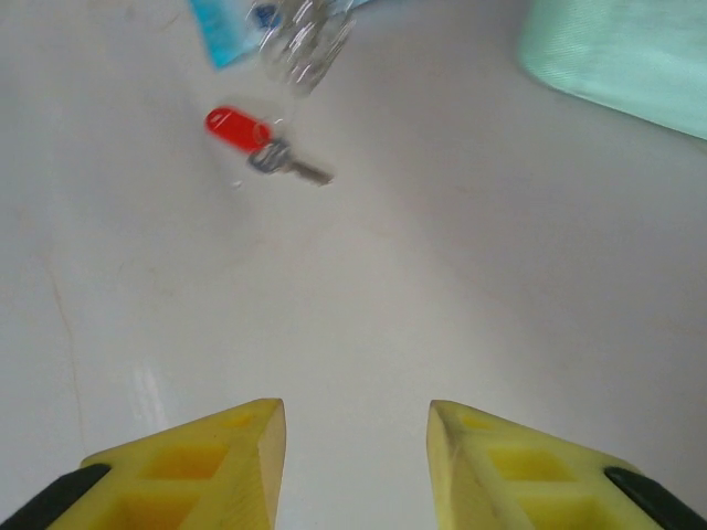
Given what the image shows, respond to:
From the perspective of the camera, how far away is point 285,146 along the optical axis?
0.264 m

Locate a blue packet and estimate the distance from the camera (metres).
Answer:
(221, 27), 0.303 metres

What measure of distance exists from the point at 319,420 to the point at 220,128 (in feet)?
0.605

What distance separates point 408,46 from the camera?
29.6 centimetres

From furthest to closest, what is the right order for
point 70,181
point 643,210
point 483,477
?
point 70,181 > point 643,210 > point 483,477

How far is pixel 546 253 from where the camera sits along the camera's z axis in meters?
0.227

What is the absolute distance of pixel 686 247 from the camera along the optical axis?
0.738ft

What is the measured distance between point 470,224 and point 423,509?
0.462 feet

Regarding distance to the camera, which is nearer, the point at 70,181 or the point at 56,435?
the point at 56,435

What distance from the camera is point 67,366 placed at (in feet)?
0.702

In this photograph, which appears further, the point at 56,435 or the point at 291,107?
the point at 291,107

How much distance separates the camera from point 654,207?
0.774ft

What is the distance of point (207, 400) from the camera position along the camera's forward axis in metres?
0.204

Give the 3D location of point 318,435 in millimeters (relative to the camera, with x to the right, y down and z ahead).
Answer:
(-15, 77, 196)

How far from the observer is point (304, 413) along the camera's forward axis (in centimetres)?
20.0

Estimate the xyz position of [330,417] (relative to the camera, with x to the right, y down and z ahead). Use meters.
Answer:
(-0.009, 0.070, 0.199)

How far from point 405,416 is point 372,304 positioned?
0.056m

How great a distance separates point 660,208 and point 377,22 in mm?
219

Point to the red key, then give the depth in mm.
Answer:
(239, 127), 269 mm
